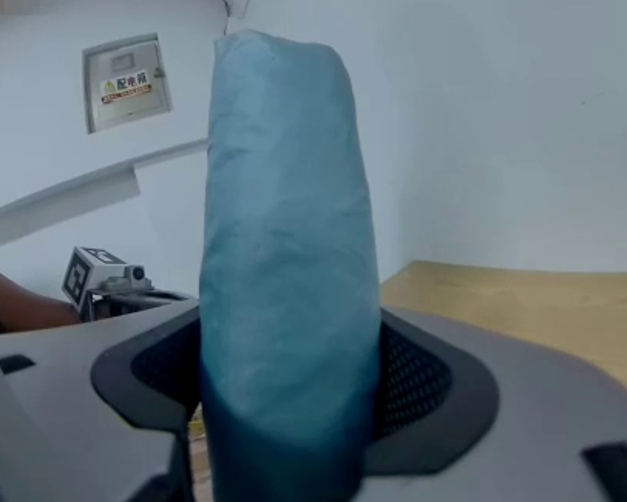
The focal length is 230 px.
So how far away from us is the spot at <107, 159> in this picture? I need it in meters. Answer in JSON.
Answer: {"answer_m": 0.817}
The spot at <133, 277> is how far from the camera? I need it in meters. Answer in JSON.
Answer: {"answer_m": 0.284}
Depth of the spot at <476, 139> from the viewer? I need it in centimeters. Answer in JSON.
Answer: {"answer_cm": 40.0}
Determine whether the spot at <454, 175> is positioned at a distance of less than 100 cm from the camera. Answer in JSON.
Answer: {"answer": true}
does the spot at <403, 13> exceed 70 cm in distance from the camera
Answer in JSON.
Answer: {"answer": false}
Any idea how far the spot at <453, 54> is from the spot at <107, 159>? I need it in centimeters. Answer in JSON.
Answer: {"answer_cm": 137.4}
